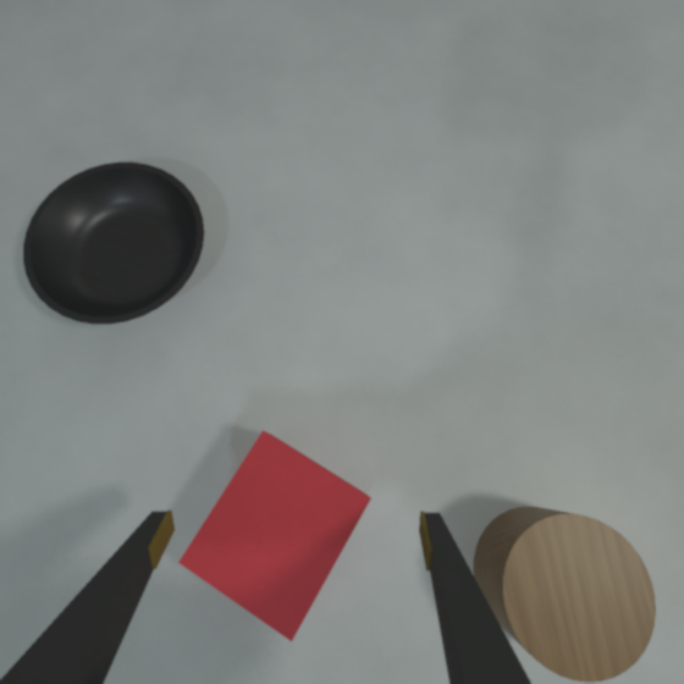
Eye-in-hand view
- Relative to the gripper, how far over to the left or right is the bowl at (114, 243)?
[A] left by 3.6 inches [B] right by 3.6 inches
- A
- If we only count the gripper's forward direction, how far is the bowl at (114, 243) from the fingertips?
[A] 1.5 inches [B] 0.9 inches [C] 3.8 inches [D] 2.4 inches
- C
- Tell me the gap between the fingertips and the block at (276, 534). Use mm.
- 18 millimeters
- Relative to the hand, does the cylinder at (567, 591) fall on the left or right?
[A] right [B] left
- A
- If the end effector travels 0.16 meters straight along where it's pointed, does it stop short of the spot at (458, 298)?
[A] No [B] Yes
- A
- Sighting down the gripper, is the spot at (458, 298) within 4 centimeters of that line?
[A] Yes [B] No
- B
